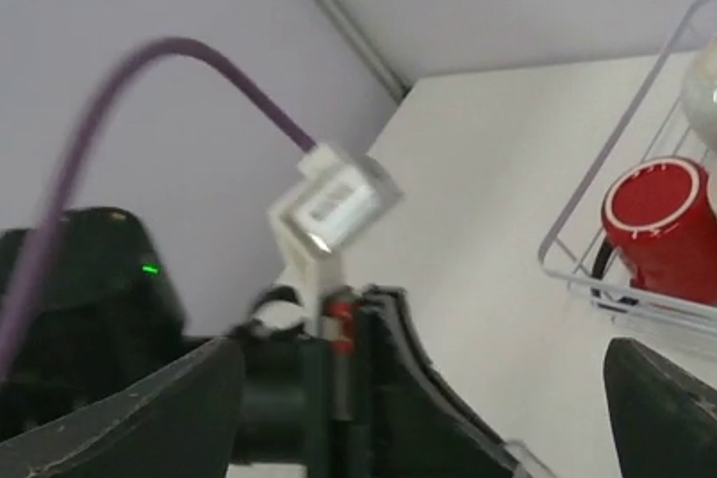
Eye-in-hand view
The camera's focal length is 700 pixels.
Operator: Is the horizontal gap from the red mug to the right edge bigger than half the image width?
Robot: no
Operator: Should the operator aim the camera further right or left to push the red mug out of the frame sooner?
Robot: left
